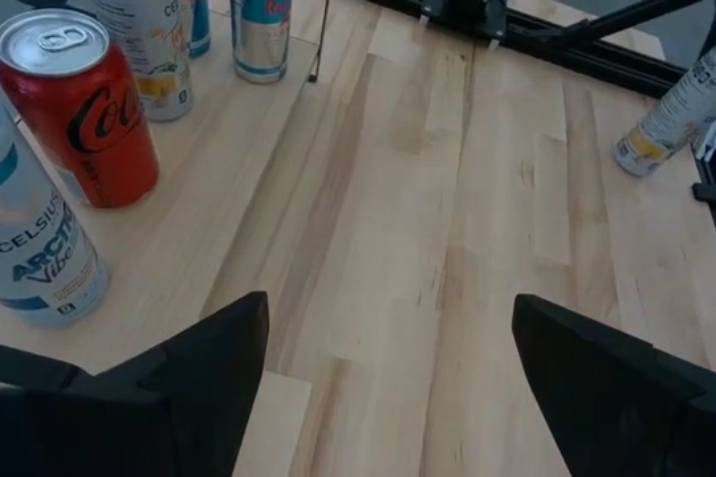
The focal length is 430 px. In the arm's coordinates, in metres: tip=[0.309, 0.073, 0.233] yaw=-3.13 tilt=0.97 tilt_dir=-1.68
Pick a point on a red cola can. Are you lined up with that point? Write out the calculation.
Red cola can: pixel (82, 113)
Where the gripper would land if lowered straight down: (317, 462)
Error right in the image ≈ -0.159 m
Error up in the image ≈ 0.155 m
Image right, in the arm's axes = (cos(yaw), sin(yaw)) = (cos(-3.13), sin(-3.13)) = (-1.000, -0.012)
Image up, in the arm's axes = (-sin(yaw), cos(yaw)) = (0.012, -1.000)
Move = error right · image right + error up · image up = -0.159 · (-1.000, -0.012) + 0.155 · (0.012, -1.000) = (0.161, -0.153) m
Goal = tip + move = (0.309, 0.073) + (0.161, -0.153) = (0.470, -0.080) m
Distance to move = √(0.161² + (-0.153)²) = 0.222 m
Lined up (within 0.02 m)? 0.222 ≥ 0.02, so no
